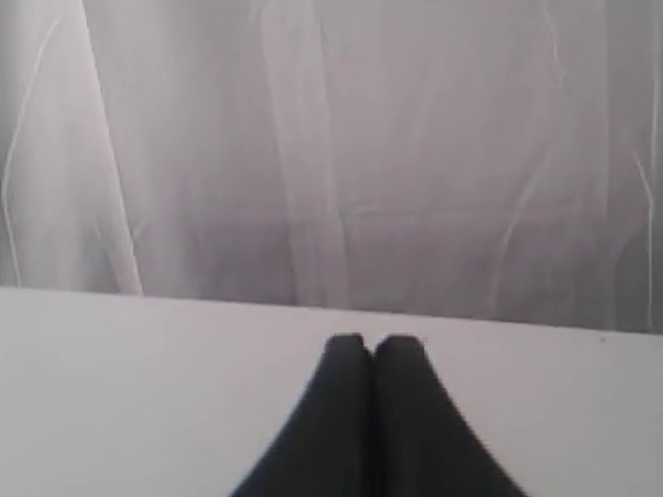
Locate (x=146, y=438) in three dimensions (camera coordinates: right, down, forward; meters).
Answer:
(-0.141, 0.144, 0.678)

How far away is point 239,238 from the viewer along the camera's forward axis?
3.128 ft

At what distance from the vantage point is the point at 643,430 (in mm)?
652

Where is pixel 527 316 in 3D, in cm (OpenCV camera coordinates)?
(20.8, 7.1, 91.1)

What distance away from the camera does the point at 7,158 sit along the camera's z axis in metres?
0.990

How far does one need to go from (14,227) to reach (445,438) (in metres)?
1.016

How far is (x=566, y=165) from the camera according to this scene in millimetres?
825

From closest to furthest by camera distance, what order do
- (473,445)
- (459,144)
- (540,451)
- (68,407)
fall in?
(473,445) < (540,451) < (68,407) < (459,144)

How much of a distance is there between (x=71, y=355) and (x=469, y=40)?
0.471m

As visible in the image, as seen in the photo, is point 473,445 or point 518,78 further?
point 518,78

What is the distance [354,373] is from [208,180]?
845mm

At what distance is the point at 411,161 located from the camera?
86.3 cm

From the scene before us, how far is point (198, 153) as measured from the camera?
3.020 feet

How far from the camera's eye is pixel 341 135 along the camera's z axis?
2.852 feet

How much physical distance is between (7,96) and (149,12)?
0.208 meters

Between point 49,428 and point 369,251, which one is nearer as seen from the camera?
point 49,428

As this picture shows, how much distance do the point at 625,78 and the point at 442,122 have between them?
177 millimetres

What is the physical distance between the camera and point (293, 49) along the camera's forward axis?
839 millimetres

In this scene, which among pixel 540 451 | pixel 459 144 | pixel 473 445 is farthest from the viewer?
pixel 459 144

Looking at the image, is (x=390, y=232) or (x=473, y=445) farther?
(x=390, y=232)

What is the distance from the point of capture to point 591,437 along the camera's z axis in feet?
2.122

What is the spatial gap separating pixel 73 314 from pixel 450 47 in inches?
18.13

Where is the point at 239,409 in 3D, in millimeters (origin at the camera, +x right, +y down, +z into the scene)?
(-74, 129, 709)
